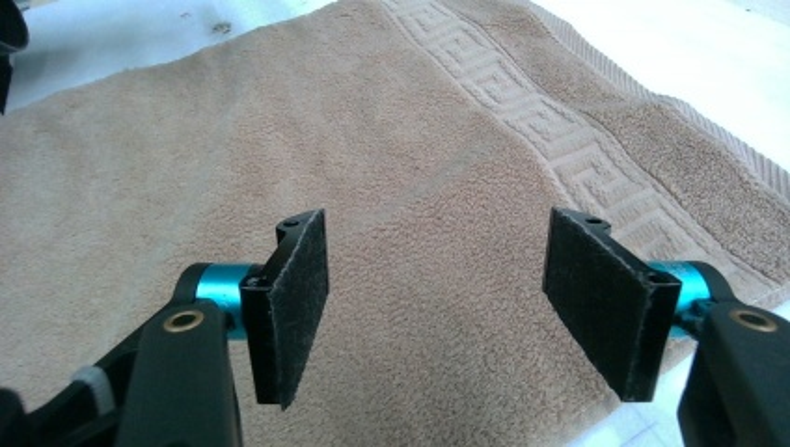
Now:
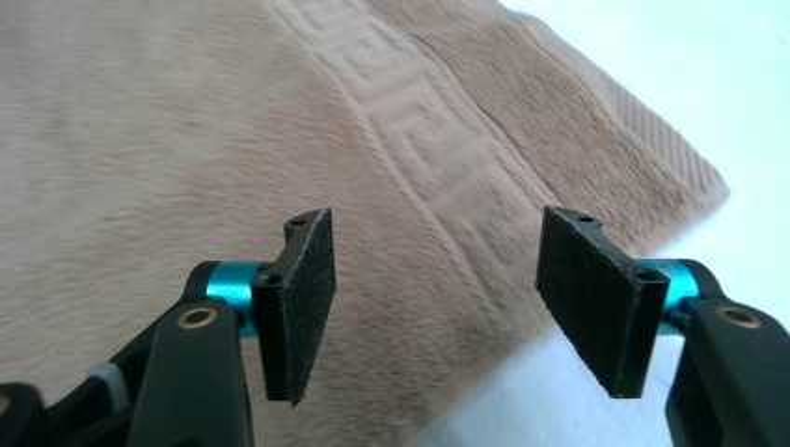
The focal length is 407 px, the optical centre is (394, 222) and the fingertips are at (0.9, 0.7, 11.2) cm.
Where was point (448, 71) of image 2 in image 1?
[613, 139]
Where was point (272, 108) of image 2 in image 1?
[483, 160]
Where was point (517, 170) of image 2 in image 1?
[678, 215]
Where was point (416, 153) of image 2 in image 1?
[593, 199]
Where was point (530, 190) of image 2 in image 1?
[691, 232]
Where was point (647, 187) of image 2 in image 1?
out of view
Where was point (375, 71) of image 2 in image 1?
[554, 136]
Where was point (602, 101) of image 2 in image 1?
[748, 167]
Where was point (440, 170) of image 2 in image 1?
[614, 212]
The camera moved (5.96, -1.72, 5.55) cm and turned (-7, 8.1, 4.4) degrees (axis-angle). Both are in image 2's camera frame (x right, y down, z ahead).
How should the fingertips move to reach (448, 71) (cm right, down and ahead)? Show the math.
Match in image 1: (613, 139)
Lens distortion: small
Corrected for the turn = (613, 139) rotated by (7, -8.1, -4.4) degrees = (541, 78)
Shift in x = 541 - 448 = 93 px
Pixels from centre = 541 - 394 = 147 px
Depth = (focal length · move right - pixels from centre · move ahead) / shift = (407 · 5.96 - 147 · 5.55) / 93 = (2425.72 - 815.85) / 93 = 1609.87 / 93 = 17.3 cm
Right of the camera = (x - centre x) · depth / focal length = (448 - 394) · 17.3 / 407 = 2.3 cm
Down from the camera = (y - centre y) · depth / focal length = (71 - 222) · 17.3 / 407 = -6.4 cm
Offset = (right, down, depth) - fingertips = (2.3, -6.4, 17.3) - (0.9, 0.7, 11.2) = (1.4, -7.1, 6.1) cm
Is that point where the fingertips would close? no
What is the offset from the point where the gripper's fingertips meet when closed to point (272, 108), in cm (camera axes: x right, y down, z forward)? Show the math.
Match in image 1: (483, 160)
Lens distortion: small
Corrected for the turn = (483, 160) rotated by (7, -8.1, -4.4) degrees = (419, 105)
Shift in x = 419 - 272 = 147 px
Pixels from centre = 419 - 394 = 25 px
Depth = (focal length · move right - pixels from centre · move ahead) / shift = (407 · 5.96 - 25 · 5.55) / 147 = (2425.72 - 138.75) / 147 = 2286.97 / 147 = 15.6 cm
Right of the camera = (x - centre x) · depth / focal length = (272 - 394) · 15.6 / 407 = -4.7 cm
Down from the camera = (y - centre y) · depth / focal length = (108 - 222) · 15.6 / 407 = -4.4 cm
Offset = (right, down, depth) - fingertips = (-4.7, -4.4, 15.6) - (0.9, 0.7, 11.2) = (-5.6, -5.1, 4.4) cm
Is that point where the fingertips would close? no
